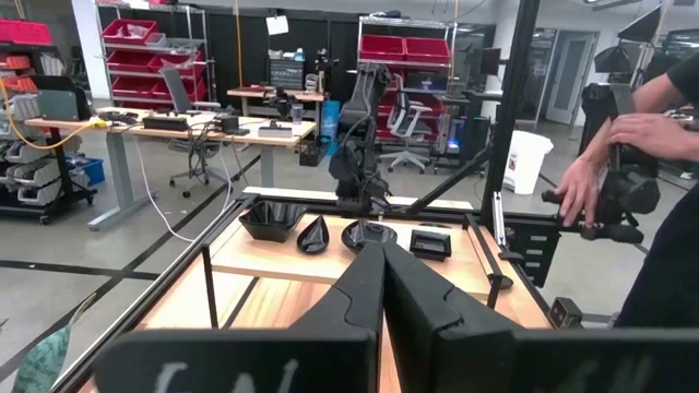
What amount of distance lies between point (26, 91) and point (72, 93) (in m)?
0.336

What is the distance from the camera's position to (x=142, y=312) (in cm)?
59.3

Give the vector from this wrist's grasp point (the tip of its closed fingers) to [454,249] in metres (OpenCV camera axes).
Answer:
(0.158, 0.062, 0.471)

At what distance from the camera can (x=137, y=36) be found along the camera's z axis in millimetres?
3599

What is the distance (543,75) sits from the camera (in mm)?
4762

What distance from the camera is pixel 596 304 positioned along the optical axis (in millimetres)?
2042

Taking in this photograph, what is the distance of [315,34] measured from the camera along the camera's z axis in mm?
3747

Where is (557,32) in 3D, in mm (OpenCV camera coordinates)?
(2708, -2217, 4624)

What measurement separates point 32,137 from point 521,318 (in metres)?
3.043

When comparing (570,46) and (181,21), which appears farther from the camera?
(570,46)

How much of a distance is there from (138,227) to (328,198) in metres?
2.071

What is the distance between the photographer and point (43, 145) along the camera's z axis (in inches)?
94.44

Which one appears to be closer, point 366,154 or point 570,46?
point 366,154

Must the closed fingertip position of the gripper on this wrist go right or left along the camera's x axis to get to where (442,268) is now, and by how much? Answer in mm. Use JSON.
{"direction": "right", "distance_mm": 125}

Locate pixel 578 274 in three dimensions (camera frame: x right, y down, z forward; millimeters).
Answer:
(1490, 493, 2314)

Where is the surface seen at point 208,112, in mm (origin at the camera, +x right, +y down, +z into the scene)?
(-1070, -644, 2610)

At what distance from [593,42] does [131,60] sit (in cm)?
564.6

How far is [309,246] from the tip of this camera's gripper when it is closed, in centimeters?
43.5

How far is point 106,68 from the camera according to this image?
369.0 centimetres

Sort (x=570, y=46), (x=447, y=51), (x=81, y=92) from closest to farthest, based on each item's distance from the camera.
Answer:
(x=81, y=92) < (x=447, y=51) < (x=570, y=46)

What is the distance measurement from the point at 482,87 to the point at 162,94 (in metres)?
3.348

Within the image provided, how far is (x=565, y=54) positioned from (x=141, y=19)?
5.199 metres

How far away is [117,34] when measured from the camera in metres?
3.610

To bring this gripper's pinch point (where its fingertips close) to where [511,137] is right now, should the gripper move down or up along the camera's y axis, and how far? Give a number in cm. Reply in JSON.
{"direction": "up", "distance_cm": 18.5}

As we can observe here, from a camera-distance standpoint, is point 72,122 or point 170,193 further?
point 170,193

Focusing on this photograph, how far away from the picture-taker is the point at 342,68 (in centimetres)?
386.5

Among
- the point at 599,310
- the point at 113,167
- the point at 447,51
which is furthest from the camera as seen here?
the point at 447,51
